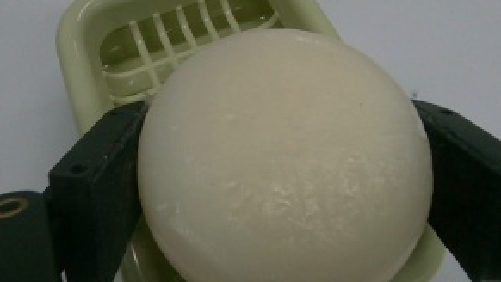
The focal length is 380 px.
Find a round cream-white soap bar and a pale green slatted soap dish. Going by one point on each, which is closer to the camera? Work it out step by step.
Round cream-white soap bar: at (286, 172), depth: about 6.9 cm
Pale green slatted soap dish: at (136, 24), depth: about 13.5 cm
Depths: 6.9 < 13.5
Closer: round cream-white soap bar
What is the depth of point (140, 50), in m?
0.136
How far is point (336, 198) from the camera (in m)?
0.068
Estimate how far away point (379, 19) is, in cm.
16.5
